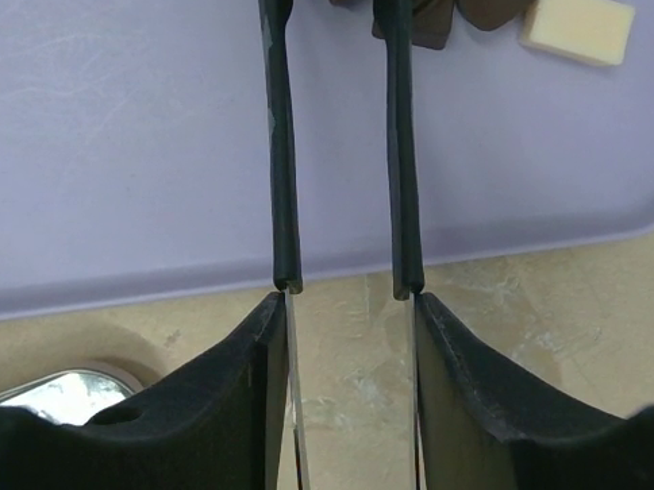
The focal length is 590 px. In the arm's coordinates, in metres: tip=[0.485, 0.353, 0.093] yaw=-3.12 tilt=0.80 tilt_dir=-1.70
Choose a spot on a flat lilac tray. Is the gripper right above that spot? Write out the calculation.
Flat lilac tray: pixel (45, 112)
Spot straight below the gripper: (326, 265)
Gap right in the image ≈ -0.094 m
Gap up in the image ≈ 0.054 m
Image right, in the arm's axes = (cos(yaw), sin(yaw)) = (cos(-3.12), sin(-3.12)) = (-1.000, -0.022)
Image up, in the arm's axes = (-sin(yaw), cos(yaw)) = (0.022, -1.000)
Move = gap right × image right + gap up × image up = -0.094 × (-1.000, -0.022) + 0.054 × (0.022, -1.000) = (0.095, -0.052) m
New position = tip + move = (0.485, 0.353) + (0.095, -0.052) = (0.580, 0.301) m
Distance to move = √(0.095² + (-0.052)²) = 0.108 m
Lined up (within 0.02 m)? 0.108 ≥ 0.02, so no
